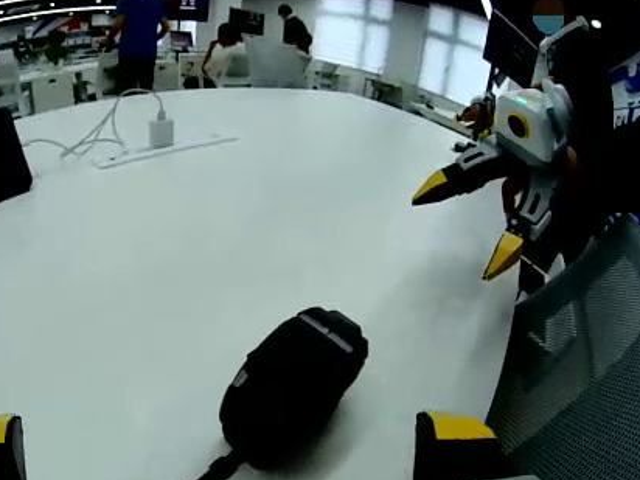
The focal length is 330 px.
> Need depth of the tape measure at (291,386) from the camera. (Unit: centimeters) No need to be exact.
I'd estimate 14 cm.
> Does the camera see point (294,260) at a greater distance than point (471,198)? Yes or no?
no
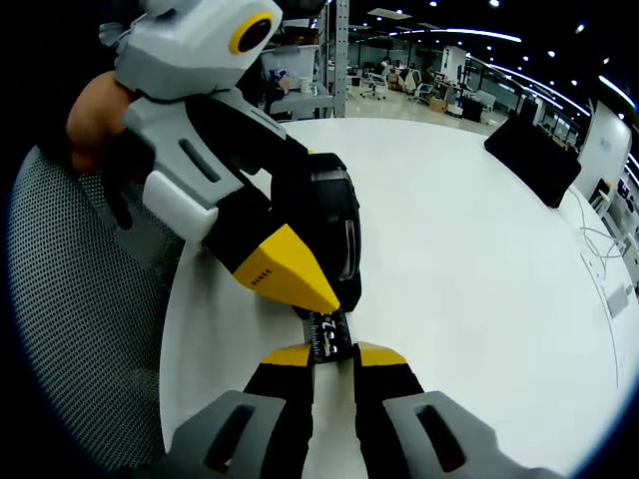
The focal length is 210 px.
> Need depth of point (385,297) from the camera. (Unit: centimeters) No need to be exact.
I'd estimate 15 cm.
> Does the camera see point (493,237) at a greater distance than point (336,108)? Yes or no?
no
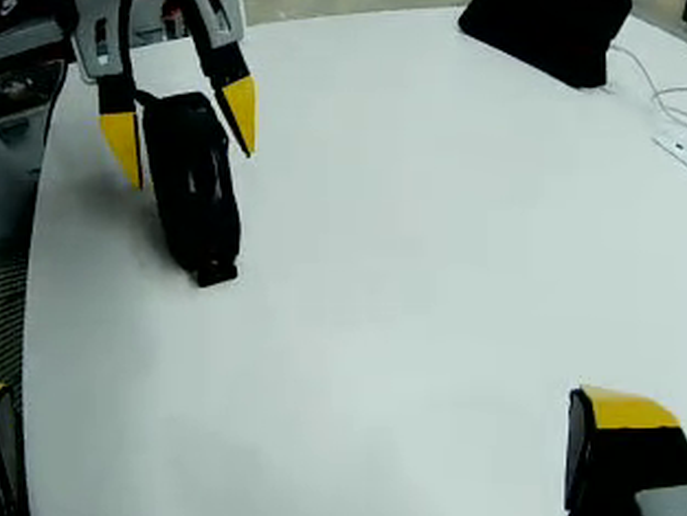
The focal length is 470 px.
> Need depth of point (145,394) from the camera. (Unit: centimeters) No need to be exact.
I'd estimate 21 cm.
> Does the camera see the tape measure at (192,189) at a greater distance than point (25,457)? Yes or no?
yes
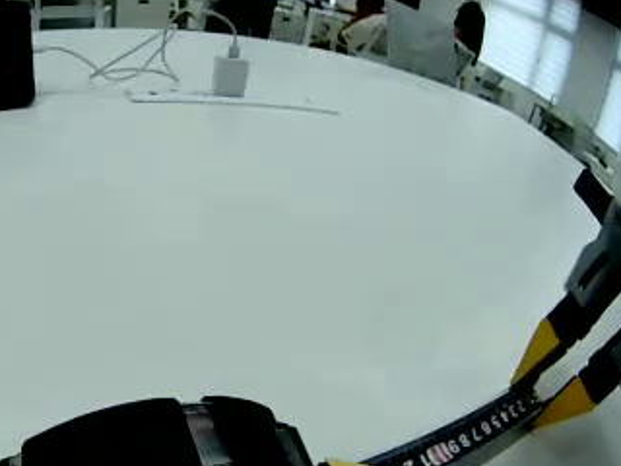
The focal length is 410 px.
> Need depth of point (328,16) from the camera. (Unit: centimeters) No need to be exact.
I'd estimate 323 cm.
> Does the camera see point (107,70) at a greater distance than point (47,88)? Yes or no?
yes
